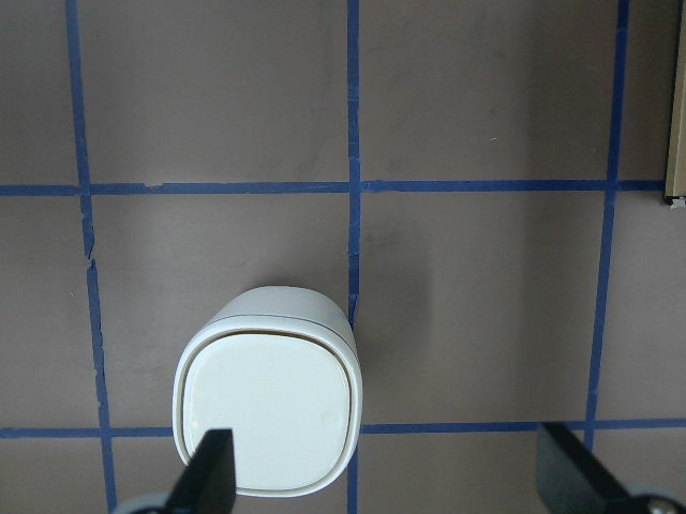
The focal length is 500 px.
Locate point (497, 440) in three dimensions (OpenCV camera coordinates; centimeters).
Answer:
(14.8, 18.7, 49.3)

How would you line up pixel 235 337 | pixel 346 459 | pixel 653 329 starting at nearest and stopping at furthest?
1. pixel 235 337
2. pixel 346 459
3. pixel 653 329

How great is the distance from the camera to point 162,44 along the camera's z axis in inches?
16.68

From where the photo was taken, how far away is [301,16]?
422mm

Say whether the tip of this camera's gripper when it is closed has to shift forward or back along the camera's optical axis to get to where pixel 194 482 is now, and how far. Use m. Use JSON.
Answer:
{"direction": "back", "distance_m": 0.046}

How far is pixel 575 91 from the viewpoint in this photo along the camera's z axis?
0.44 metres

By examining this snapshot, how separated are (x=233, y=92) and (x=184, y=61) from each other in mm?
48

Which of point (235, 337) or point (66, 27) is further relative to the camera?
point (66, 27)

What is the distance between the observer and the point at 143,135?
0.44 m

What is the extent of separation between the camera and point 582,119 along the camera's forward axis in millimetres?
442

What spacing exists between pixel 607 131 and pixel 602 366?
0.23m

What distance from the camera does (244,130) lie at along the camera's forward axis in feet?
1.44

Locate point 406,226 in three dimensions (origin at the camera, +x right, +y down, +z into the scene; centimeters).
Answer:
(5.3, -2.5, 45.5)

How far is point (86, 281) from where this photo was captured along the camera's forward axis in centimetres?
45.8

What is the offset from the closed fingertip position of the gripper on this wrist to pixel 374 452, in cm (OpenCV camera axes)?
(1.4, 13.8, 33.3)

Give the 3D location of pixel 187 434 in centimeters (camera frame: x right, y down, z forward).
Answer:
(-11.1, 12.4, 33.9)

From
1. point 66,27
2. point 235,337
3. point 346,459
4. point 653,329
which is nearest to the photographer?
point 235,337

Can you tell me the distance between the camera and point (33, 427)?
18.99 inches

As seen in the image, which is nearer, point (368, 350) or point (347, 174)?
point (347, 174)

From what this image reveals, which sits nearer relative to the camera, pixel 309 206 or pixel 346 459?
pixel 346 459

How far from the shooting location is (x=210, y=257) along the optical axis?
45.7 cm

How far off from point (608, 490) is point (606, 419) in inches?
17.47

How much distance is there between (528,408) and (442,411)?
0.09 meters

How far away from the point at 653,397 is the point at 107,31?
2.002 feet

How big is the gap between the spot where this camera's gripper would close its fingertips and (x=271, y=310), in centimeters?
20.7

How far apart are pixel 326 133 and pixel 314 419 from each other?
24.2 cm

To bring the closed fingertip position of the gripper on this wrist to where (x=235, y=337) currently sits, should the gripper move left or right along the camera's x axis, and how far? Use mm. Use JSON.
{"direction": "left", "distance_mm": 86}
